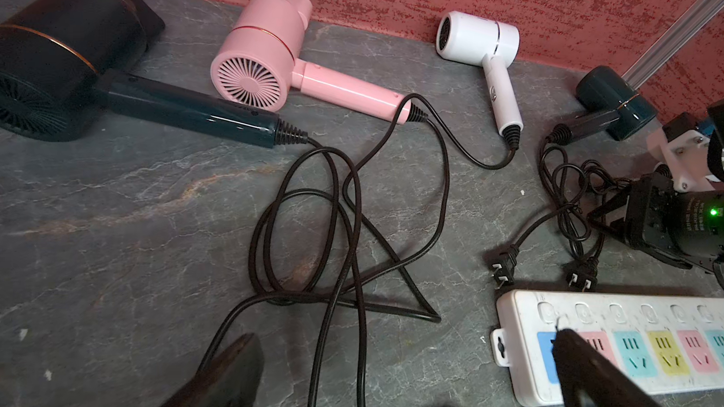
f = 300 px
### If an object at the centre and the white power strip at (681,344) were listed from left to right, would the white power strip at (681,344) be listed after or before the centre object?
After

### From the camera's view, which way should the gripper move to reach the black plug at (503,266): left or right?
Right

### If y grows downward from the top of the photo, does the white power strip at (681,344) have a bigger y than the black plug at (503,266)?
Yes

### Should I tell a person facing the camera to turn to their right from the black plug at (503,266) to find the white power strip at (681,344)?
No

